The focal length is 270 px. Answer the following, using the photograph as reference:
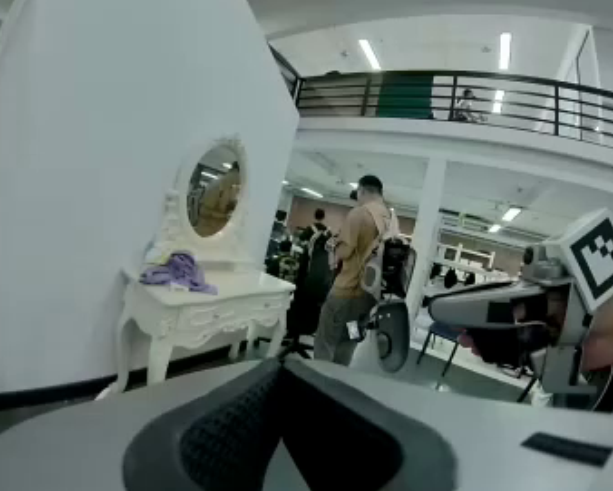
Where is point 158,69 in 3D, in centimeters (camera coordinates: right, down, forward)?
(-70.4, -85.2, 105.7)

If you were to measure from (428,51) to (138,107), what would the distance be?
557.8 centimetres

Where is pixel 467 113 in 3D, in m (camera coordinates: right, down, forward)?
(2.203, -1.742, 3.231)

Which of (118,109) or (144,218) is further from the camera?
(144,218)

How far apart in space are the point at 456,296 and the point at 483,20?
568.6 cm

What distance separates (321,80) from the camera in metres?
4.228

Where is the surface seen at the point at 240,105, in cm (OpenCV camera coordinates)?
(-41.0, -88.9, 157.4)

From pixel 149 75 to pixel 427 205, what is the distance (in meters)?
3.277

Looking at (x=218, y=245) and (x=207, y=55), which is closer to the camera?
(x=207, y=55)

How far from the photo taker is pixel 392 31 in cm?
422.4

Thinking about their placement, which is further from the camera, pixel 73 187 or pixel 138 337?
pixel 138 337

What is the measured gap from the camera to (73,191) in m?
0.911

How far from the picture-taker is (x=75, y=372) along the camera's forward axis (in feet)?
3.536

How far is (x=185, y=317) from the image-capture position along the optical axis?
1101 millimetres

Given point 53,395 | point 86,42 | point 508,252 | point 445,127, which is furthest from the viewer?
point 508,252

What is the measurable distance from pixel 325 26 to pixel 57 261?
17.212 feet

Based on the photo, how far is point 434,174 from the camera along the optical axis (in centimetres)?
333.3

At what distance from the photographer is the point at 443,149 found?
3.276 meters

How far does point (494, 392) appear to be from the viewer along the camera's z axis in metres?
2.499

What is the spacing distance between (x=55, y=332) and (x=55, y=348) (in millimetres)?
93

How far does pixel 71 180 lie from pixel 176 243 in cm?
64.1

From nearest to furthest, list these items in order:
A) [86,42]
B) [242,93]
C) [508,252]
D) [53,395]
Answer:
[86,42], [53,395], [242,93], [508,252]

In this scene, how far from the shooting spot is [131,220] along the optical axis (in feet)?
3.892
